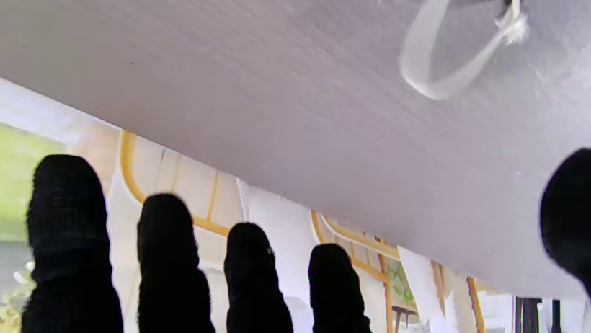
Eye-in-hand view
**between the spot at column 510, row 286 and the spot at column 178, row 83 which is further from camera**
The spot at column 510, row 286, I'd say.

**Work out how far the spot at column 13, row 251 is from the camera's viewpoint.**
Looks like 29.2 cm.

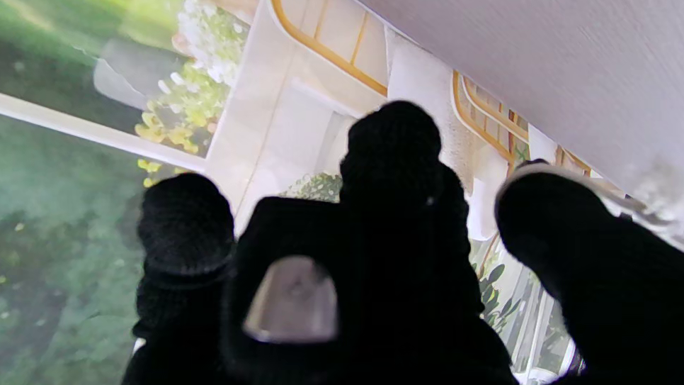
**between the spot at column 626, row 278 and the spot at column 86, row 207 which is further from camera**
The spot at column 86, row 207, I'd say.

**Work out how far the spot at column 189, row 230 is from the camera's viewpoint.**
Looks like 7.3 cm.

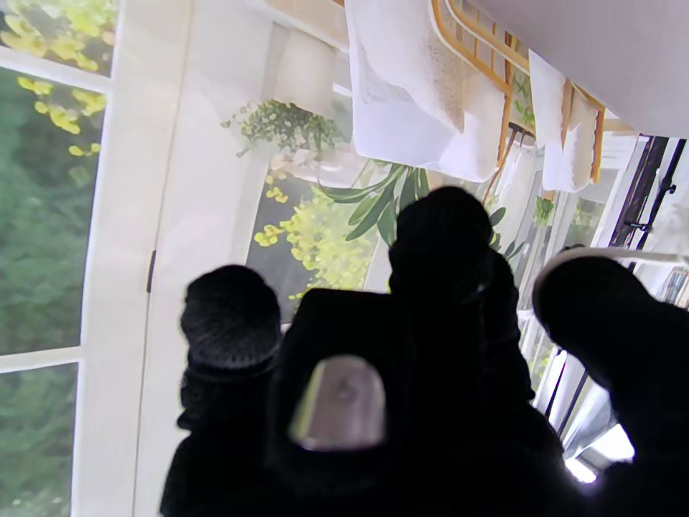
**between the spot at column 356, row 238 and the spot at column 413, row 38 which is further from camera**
The spot at column 356, row 238, I'd say.

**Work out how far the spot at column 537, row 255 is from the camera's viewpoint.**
Looks like 79.9 cm.

